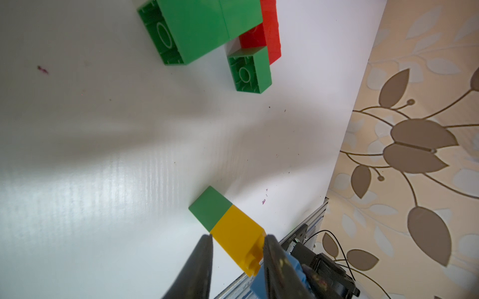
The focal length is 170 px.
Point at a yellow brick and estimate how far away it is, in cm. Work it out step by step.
Position in the image: (237, 227)
Edges: (229, 254), (258, 225)
Size in the image = √((258 − 229)² + (254 − 225)²) = 41 px
True size ≈ 3.1 cm
Distance = focal length × true size ÷ size in the image = 170 × 3.1 ÷ 41 = 12.9 cm
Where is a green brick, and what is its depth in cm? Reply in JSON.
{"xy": [209, 207], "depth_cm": 16.1}
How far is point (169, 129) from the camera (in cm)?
13.2
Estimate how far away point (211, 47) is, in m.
0.10
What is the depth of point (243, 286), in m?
0.31
